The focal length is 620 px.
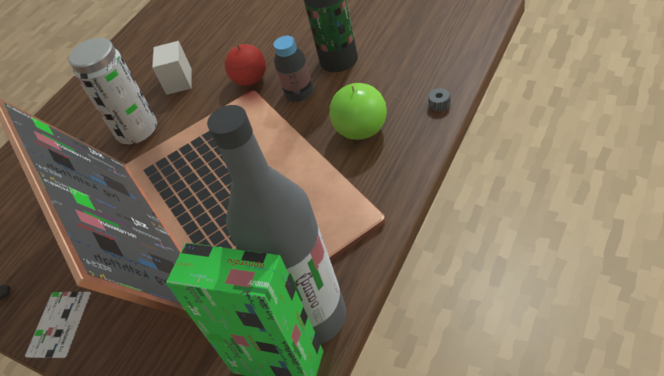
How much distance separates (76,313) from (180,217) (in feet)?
0.55

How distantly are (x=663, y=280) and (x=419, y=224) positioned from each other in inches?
40.80

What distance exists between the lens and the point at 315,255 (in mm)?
563

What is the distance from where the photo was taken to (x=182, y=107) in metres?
0.96

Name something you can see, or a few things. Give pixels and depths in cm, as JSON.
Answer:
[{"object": "card", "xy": [58, 325], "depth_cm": 73.7}, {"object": "bottle", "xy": [292, 70], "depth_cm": 87.1}, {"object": "jar", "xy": [113, 90], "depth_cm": 84.2}, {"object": "box", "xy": [247, 310], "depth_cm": 51.6}]

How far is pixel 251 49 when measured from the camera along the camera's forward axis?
0.93 metres

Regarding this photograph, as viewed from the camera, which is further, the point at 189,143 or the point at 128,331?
the point at 189,143

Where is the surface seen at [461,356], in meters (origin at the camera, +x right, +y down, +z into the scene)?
(0.308, 0.401, 1.473)

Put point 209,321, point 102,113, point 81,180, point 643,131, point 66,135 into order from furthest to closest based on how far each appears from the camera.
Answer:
point 643,131 > point 102,113 > point 66,135 > point 81,180 > point 209,321

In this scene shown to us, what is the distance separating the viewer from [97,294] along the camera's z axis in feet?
2.48

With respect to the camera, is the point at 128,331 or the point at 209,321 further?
the point at 128,331

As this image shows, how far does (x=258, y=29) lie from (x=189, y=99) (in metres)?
0.18

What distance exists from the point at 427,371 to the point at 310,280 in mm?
988

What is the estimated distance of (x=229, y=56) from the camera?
929mm

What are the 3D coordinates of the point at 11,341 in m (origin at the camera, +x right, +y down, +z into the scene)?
(-0.381, 0.183, 0.736)

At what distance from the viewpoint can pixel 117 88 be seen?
844 millimetres

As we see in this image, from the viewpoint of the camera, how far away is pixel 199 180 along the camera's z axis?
2.726 feet

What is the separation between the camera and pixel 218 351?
614 mm
